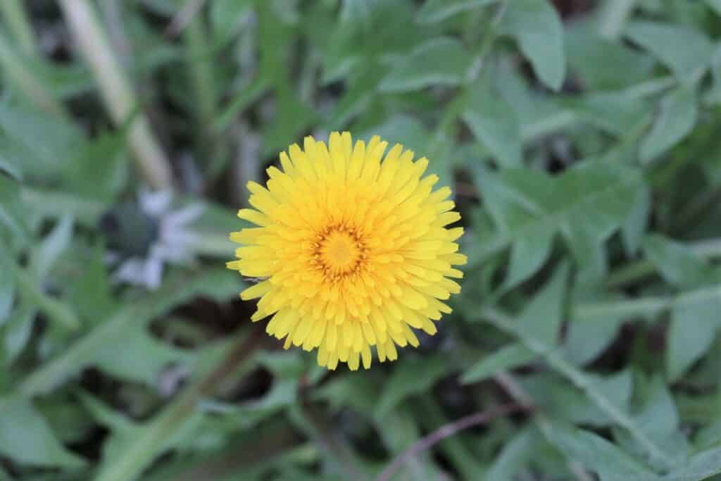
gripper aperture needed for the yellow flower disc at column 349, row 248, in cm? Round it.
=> Something like 4 cm.
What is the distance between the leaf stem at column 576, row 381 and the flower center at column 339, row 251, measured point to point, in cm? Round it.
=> Approximately 8 cm.
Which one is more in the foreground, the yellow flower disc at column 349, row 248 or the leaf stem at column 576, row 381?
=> The yellow flower disc is closer to the camera.
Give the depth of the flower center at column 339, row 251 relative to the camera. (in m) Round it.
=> I'd estimate 0.19 m.
